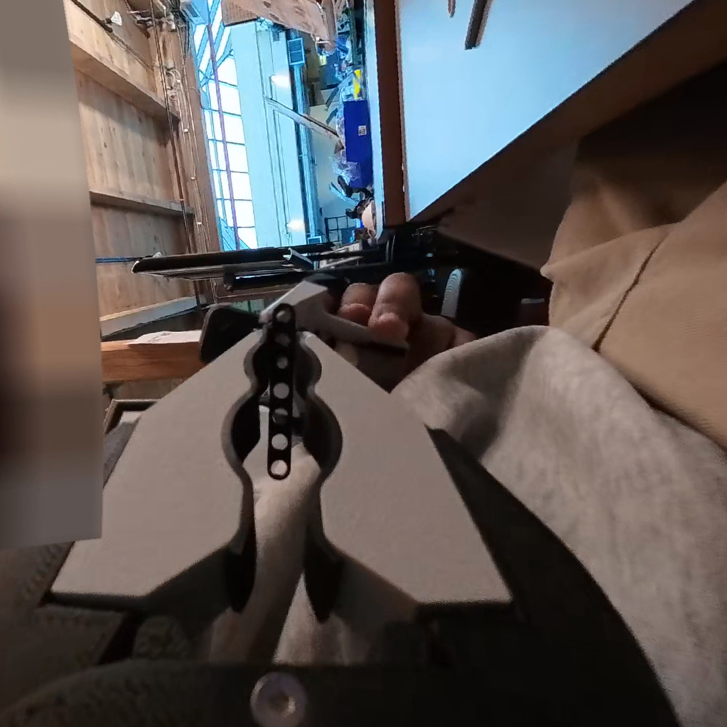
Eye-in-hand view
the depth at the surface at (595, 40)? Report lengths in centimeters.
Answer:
13.8 cm
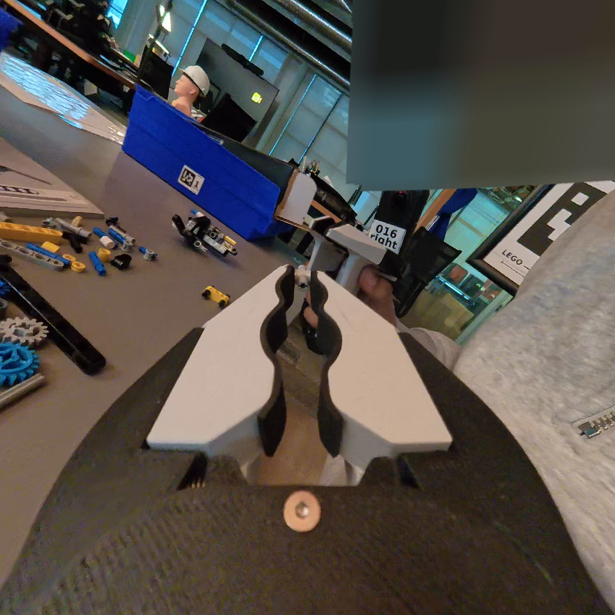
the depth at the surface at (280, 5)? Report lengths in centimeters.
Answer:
473.6 cm
